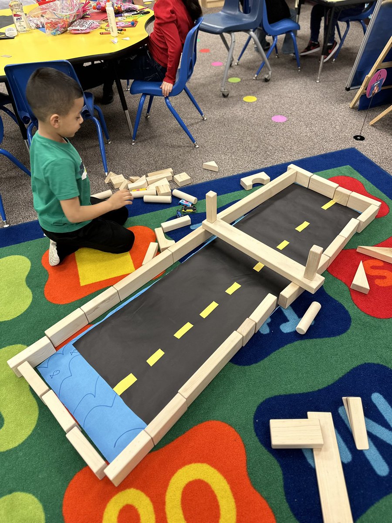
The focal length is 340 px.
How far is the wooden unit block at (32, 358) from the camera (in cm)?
150.3
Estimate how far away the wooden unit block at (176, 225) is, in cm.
216.0
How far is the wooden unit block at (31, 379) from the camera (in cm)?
139.8
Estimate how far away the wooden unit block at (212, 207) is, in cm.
186.0
